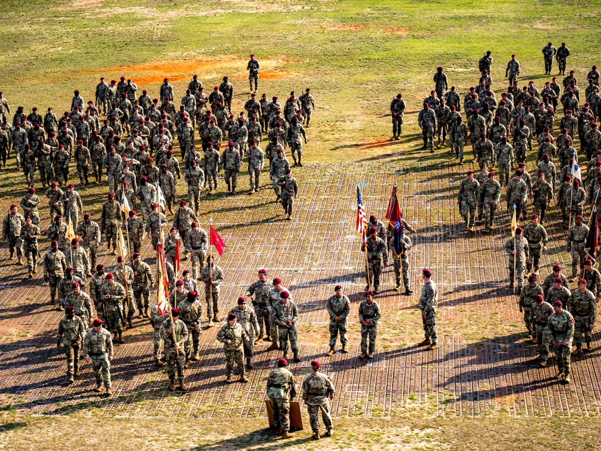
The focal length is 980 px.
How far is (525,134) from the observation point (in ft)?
117

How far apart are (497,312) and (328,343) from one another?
4575 millimetres

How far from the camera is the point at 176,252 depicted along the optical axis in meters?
24.7

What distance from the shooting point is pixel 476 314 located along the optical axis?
82.0ft

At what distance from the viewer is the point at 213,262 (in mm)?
26423

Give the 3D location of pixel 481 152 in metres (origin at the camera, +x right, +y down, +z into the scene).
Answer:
(6.32, -2.55, 34.34)

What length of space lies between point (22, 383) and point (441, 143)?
871 inches

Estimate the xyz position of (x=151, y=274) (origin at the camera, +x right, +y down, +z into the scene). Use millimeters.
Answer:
(-3865, 1277, 25470)

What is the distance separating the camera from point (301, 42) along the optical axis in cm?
5859

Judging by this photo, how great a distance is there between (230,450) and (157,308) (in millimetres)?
4964

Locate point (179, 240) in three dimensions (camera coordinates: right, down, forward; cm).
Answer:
(-335, 41, 2727)

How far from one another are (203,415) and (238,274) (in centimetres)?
797

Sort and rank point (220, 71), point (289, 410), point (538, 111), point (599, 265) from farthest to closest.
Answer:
point (220, 71)
point (538, 111)
point (599, 265)
point (289, 410)

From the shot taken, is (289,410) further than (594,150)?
No

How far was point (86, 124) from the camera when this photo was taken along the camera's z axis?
127ft

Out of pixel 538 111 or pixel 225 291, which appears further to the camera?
pixel 538 111

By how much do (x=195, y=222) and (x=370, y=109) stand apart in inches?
744

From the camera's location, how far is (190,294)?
899 inches

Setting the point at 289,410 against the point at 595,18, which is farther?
the point at 595,18

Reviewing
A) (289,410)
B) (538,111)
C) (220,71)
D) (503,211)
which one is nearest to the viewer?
(289,410)

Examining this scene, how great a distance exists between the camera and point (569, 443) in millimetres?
18889

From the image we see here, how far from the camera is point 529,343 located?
23201mm

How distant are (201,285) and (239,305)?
17.1 ft
